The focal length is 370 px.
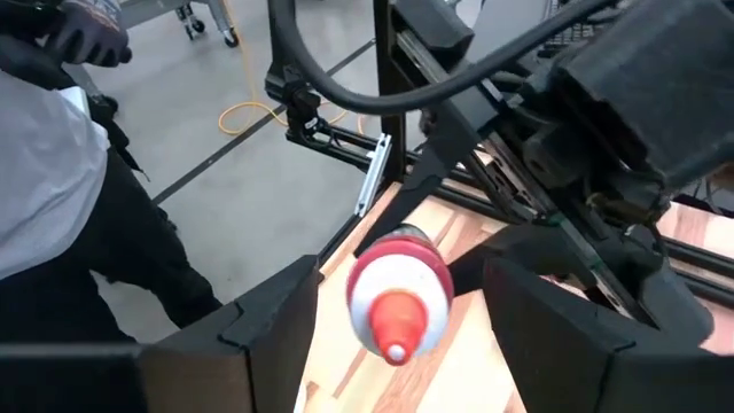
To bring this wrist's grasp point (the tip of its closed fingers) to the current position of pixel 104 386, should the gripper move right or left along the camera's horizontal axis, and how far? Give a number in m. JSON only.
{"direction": "left", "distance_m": 0.036}

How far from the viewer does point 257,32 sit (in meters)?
3.60

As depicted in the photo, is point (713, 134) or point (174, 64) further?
point (174, 64)

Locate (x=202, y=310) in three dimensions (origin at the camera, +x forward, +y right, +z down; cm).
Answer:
(120.1, -53.7, 32.9)

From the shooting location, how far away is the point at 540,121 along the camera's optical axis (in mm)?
142

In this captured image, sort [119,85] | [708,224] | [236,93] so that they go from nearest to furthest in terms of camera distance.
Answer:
[708,224] → [236,93] → [119,85]

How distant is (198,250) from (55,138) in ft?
4.13

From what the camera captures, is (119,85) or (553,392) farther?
(119,85)

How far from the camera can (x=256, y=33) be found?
11.750ft

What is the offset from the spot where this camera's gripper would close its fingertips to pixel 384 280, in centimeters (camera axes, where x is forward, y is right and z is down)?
(-0.3, -0.6, 0.2)

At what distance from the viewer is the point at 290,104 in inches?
29.88

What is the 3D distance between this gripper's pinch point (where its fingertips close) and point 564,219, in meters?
0.08

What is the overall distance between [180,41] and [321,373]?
401.8 cm

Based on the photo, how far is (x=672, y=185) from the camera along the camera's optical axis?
0.10 meters

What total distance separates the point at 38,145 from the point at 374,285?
2.349ft

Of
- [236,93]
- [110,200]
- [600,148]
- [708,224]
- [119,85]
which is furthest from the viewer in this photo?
[119,85]

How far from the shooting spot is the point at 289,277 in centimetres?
9.1

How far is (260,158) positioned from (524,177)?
7.281 feet

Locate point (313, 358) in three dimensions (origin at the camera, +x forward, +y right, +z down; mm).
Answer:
(507, -74, 205)

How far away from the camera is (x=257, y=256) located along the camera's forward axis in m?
1.73

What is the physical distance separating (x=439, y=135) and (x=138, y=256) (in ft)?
3.09

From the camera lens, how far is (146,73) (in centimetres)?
318.2

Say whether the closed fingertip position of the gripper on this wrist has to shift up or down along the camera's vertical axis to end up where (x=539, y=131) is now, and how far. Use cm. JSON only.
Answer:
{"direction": "up", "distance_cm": 4.8}

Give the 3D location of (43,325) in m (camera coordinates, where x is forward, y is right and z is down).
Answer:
(0.700, -0.618, 0.221)

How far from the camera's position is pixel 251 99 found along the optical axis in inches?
107.25

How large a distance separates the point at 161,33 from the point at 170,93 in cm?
140.6

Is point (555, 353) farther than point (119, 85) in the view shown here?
No
